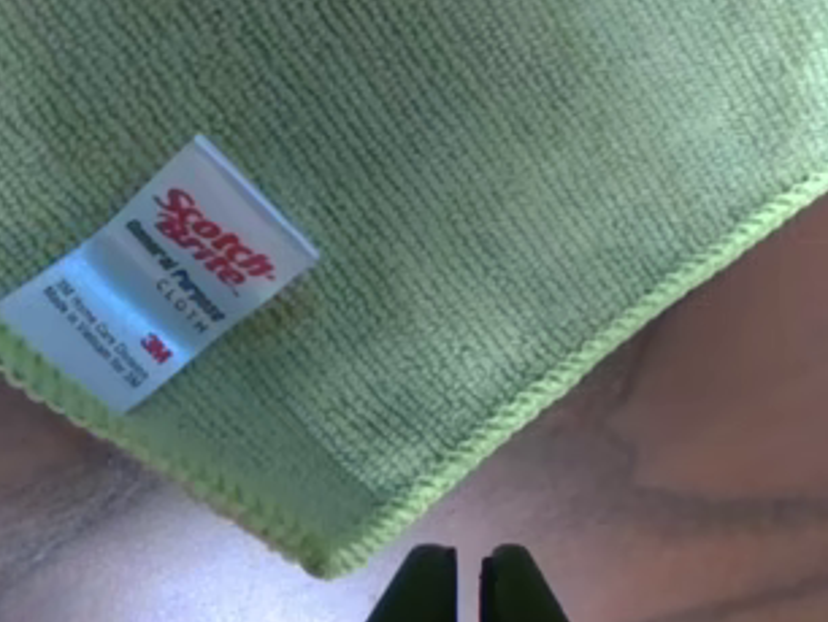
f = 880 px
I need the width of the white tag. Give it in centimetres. 1.9cm
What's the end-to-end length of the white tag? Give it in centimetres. 3.1cm
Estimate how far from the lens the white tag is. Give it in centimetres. 10.8cm
